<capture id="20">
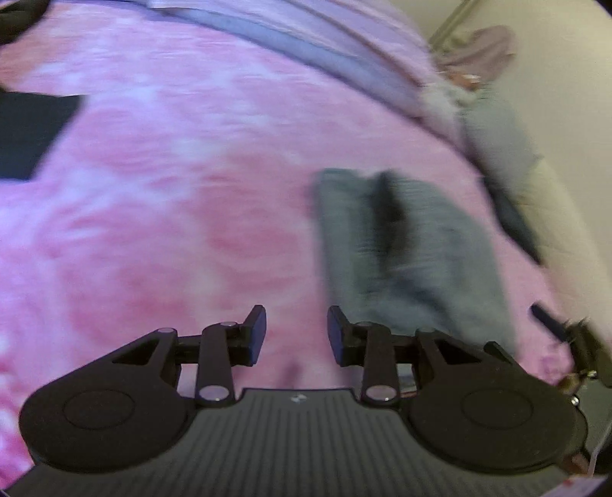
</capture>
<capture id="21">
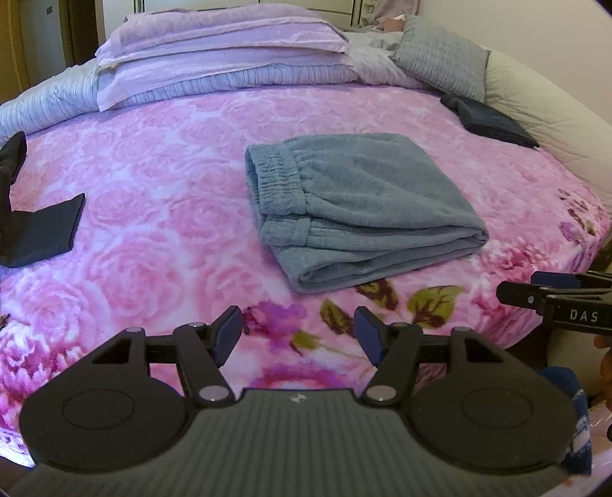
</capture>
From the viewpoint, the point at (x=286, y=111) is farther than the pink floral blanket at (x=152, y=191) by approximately 0.25 metres.
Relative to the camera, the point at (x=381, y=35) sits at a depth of 1.11 metres.
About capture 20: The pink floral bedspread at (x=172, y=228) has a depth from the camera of 0.21 metres.
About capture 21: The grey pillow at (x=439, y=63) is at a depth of 0.83 metres.
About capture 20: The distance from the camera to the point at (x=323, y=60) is 0.60 metres.
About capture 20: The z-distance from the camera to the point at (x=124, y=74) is 0.29 metres.
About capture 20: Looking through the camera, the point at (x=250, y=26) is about 0.50 metres away.
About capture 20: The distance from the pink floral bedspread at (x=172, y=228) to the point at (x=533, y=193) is 1.34 metres.
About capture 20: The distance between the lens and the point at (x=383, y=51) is 0.58 metres.
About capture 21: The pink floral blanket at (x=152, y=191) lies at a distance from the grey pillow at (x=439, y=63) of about 1.06 metres.
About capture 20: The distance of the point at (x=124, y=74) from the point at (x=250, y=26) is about 0.36 metres.
